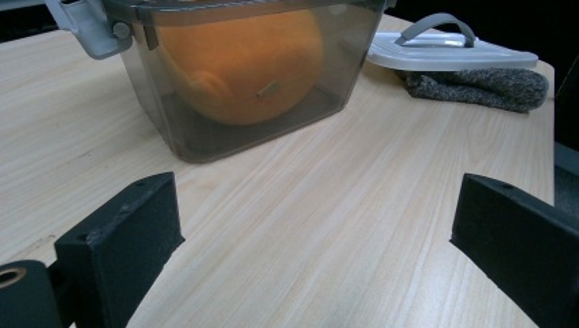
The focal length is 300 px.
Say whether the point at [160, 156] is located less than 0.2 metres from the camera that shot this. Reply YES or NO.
NO
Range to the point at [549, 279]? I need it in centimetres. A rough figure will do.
6
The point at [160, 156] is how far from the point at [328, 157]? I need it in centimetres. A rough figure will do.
15
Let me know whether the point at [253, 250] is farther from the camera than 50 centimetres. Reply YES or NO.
NO
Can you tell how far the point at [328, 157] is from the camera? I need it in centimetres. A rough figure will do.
27
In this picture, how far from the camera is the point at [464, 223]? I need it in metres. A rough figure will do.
0.08
